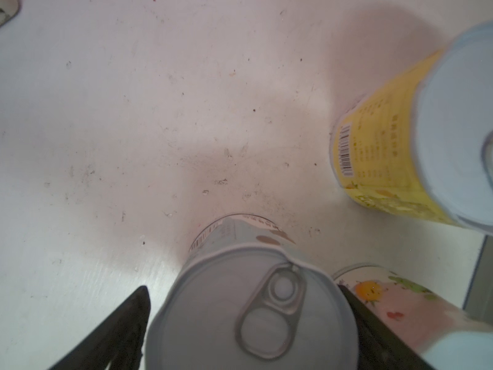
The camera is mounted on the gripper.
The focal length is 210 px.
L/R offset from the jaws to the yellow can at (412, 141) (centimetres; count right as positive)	6.6
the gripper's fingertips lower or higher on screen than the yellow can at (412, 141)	lower
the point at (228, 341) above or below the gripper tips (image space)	below
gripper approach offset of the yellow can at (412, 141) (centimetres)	1.3
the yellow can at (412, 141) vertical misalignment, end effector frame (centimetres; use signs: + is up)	6.5
